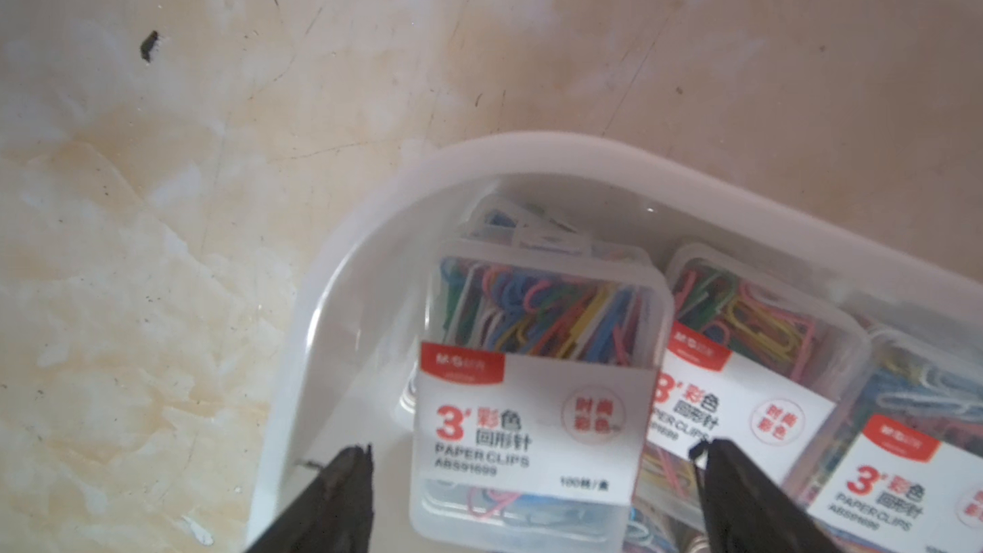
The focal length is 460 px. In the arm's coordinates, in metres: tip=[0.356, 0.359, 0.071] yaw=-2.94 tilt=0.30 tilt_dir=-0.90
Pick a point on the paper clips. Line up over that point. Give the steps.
Paper clips: at (539, 316)
Spot straight below the gripper: (536, 467)
Gap right in the image ≈ 0.000 m
Gap up in the image ≈ 0.032 m
Image right, in the arm's axes = (cos(yaw), sin(yaw)) = (cos(-2.94), sin(-2.94)) = (-0.980, -0.200)
Image up, in the arm's axes = (-sin(yaw), cos(yaw)) = (0.200, -0.980)
Move = gap right * image right + gap up * image up = 0.000 * (-0.980, -0.200) + 0.032 * (0.200, -0.980) = (0.006, -0.031) m
Target = tip + move = (0.356, 0.359) + (0.006, -0.031) = (0.362, 0.328) m
Length of the move = sqrt(0.006^2 + (-0.031)^2) = 0.032 m
Already lined up (within 0.02 m)? 0.032 >= 0.02, so no
